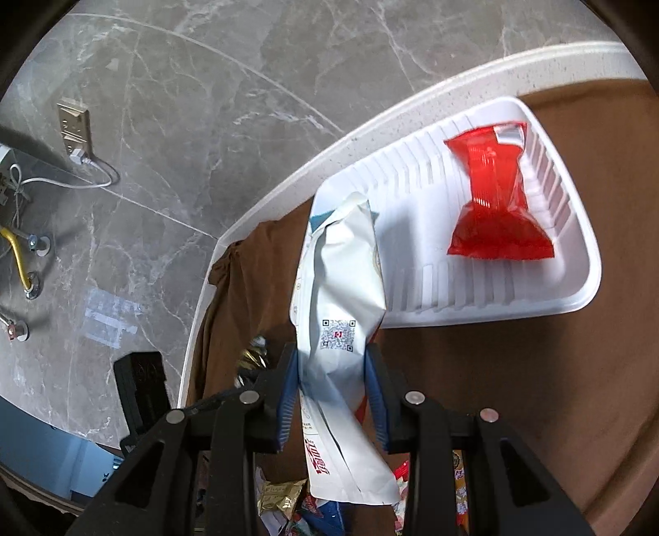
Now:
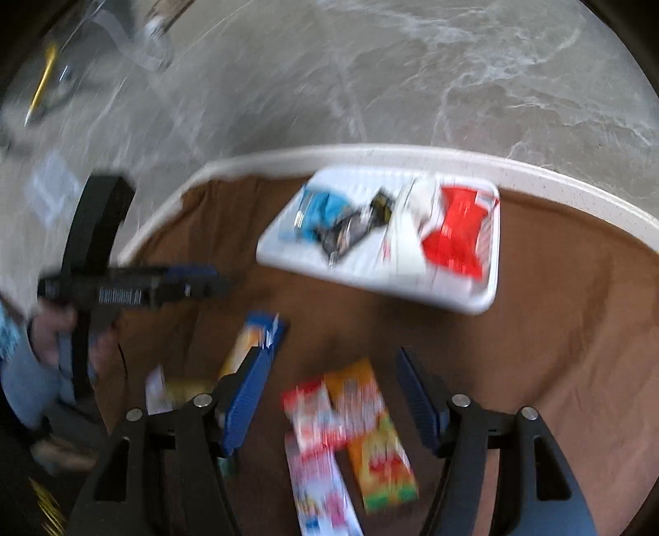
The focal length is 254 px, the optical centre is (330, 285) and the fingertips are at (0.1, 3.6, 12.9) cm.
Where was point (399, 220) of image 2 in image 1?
[430, 211]
